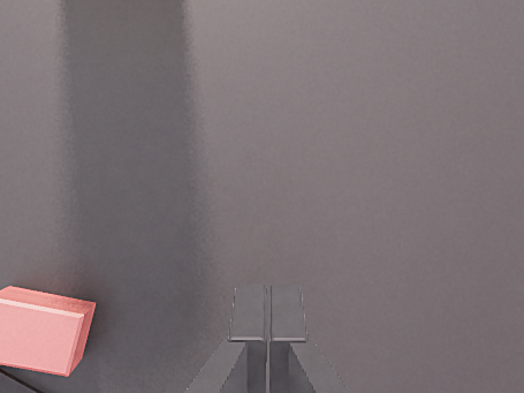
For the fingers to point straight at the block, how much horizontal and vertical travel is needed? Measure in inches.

Left 3.4 inches, down 0.8 inches.

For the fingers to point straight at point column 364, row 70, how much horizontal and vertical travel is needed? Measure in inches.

Right 1.8 inches, up 2.9 inches.

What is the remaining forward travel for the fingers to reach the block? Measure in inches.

0.9 inches.

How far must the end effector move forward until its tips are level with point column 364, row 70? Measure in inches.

3.6 inches.

